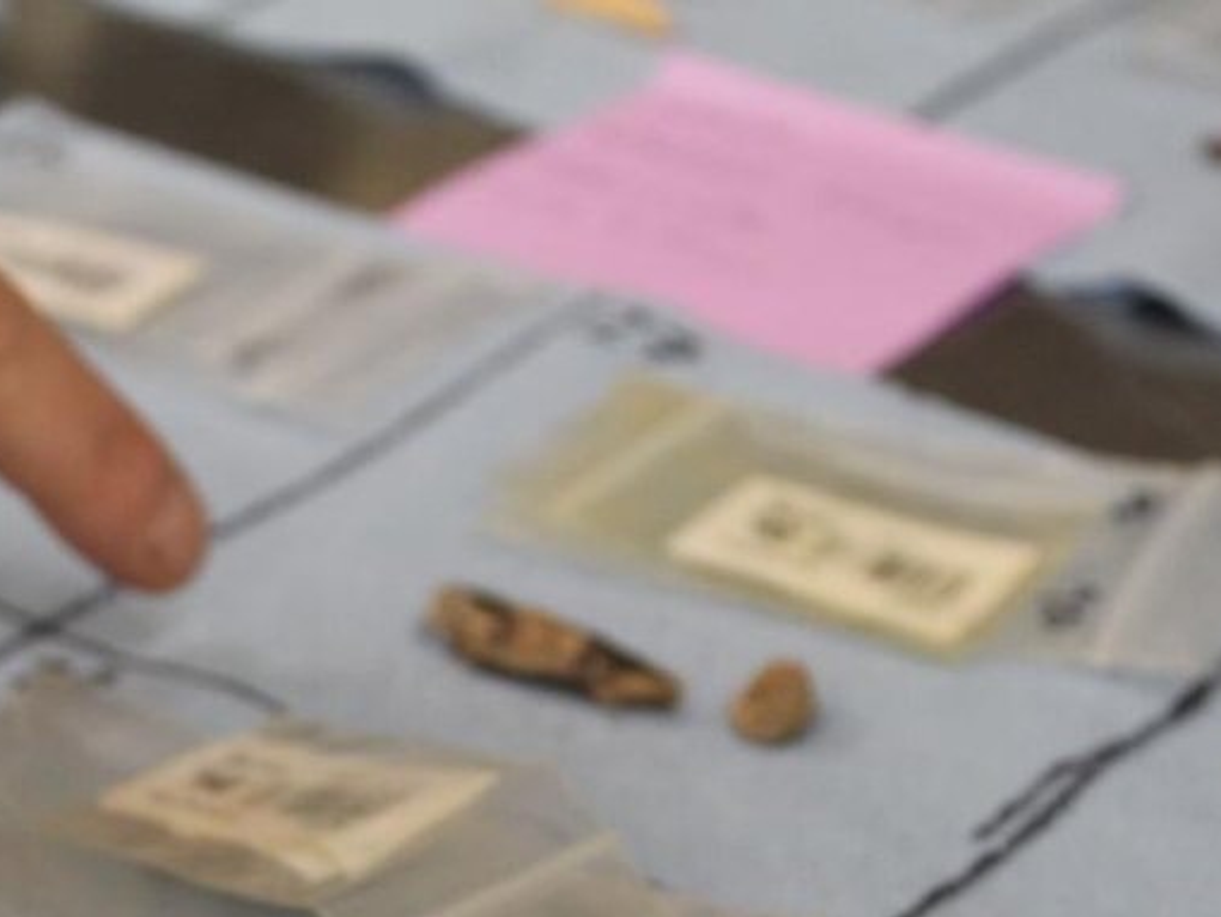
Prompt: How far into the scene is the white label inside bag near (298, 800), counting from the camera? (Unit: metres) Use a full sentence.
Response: In this image, the depth of the white label inside bag near (298, 800) is roughly 0.564 metres.

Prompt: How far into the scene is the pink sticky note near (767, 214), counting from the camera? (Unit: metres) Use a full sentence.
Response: In this image, the depth of the pink sticky note near (767, 214) is roughly 0.733 metres.

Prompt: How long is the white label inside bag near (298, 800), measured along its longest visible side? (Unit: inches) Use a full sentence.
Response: Based on the photo, the length of the white label inside bag near (298, 800) is estimated at 1.7 inches.

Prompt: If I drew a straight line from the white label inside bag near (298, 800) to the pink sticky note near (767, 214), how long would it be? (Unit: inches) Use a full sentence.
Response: The white label inside bag near (298, 800) and the pink sticky note near (767, 214) sit about 8.1 inches from each other.

